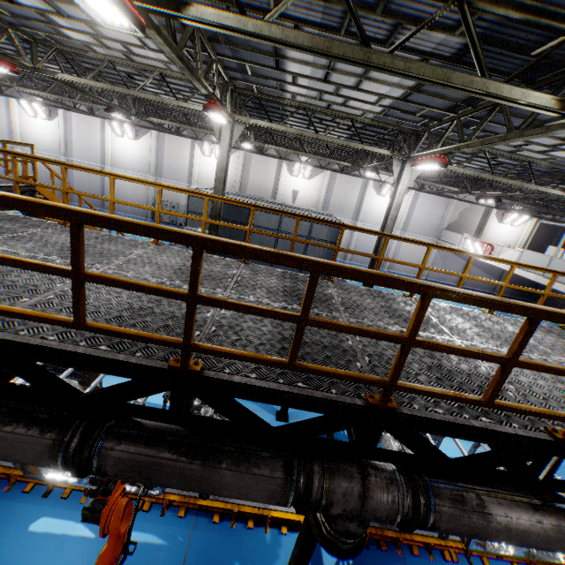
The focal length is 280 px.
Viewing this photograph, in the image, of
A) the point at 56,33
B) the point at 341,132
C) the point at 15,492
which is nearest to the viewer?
the point at 15,492

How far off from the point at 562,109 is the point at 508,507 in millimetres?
5691

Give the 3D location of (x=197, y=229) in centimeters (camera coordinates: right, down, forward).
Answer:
(-547, -343, 1814)

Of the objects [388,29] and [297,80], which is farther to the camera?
[297,80]

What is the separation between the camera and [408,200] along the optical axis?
2653 centimetres

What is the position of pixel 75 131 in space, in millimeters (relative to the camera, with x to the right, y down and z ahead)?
(-18561, -13495, 25328)

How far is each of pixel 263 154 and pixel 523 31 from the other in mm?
23032

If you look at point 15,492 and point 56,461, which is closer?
point 56,461

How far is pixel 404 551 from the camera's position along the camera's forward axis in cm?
545

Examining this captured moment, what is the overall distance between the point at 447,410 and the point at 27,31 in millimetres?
16617

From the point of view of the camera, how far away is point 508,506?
2.67 metres

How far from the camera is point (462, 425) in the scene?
9.43 feet

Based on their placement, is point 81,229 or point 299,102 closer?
point 81,229

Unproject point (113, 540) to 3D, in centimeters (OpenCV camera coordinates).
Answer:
(-186, 284, 310)

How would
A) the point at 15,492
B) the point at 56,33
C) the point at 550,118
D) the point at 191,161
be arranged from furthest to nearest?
the point at 191,161, the point at 56,33, the point at 550,118, the point at 15,492

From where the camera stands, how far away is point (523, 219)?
86.3 ft

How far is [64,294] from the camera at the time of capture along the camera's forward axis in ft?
11.7

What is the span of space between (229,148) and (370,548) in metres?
12.9

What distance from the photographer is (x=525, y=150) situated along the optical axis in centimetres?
1067

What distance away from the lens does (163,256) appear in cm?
571

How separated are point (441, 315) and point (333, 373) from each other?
170 inches

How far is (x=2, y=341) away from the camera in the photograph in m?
2.69

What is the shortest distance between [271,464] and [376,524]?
4.74m
